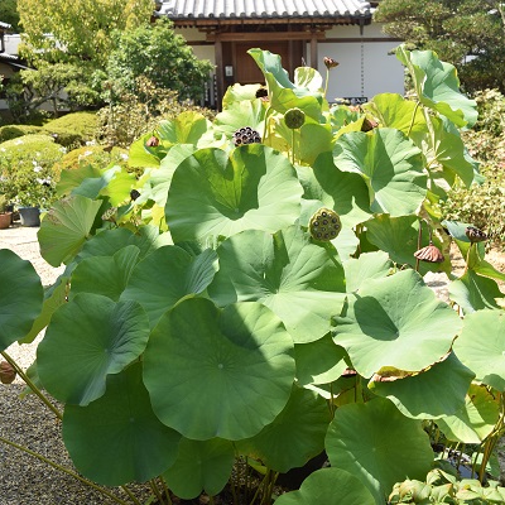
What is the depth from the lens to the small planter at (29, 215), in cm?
848.4
